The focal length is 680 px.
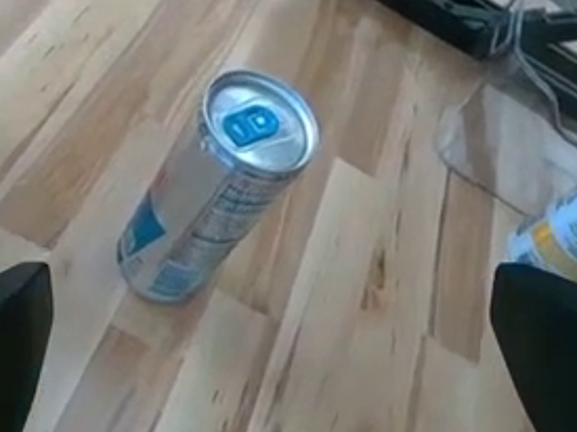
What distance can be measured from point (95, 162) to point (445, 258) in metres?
0.248

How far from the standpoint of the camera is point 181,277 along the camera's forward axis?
1.121 feet

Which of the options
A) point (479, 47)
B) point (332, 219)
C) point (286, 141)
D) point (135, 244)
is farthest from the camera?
point (479, 47)

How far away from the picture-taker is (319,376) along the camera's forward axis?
0.390 meters

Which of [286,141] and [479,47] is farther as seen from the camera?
[479,47]

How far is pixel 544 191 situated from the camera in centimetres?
57.9

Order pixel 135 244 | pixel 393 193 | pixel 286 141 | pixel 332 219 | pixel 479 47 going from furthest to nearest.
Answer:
1. pixel 479 47
2. pixel 393 193
3. pixel 332 219
4. pixel 135 244
5. pixel 286 141

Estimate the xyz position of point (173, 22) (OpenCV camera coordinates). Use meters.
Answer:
(-0.084, -0.140, 0.480)

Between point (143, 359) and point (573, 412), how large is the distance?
0.280m

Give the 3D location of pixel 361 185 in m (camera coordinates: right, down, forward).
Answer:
(0.050, -0.022, 0.484)

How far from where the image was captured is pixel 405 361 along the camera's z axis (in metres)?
0.425

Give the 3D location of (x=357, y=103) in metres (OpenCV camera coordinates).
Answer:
(0.052, -0.087, 0.530)

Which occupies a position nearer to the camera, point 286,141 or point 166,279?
point 286,141

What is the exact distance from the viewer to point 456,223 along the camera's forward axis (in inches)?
20.05

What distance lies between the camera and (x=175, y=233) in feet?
1.020

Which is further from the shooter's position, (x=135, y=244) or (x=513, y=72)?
(x=513, y=72)

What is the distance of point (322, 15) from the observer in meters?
0.566

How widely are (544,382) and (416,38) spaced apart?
1.801 feet

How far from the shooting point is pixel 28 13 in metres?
0.422

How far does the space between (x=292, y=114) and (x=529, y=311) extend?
0.199 m

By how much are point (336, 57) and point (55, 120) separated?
24.6cm

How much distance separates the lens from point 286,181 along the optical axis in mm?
279

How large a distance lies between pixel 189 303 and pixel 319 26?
0.284 meters
